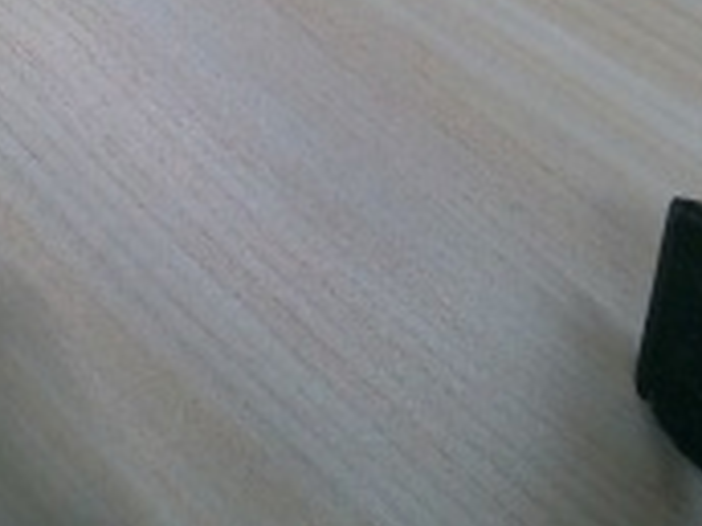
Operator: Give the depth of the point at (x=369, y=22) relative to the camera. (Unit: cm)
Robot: Looks like 12.6 cm.
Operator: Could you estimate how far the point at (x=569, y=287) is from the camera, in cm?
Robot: That's 11.6 cm.
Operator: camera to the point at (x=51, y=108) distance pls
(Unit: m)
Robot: I'd estimate 0.113 m.
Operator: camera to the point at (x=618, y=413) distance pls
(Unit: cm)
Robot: I'd say 11.1 cm.
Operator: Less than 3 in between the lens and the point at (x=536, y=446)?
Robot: No
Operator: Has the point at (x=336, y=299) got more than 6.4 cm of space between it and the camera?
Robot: Yes
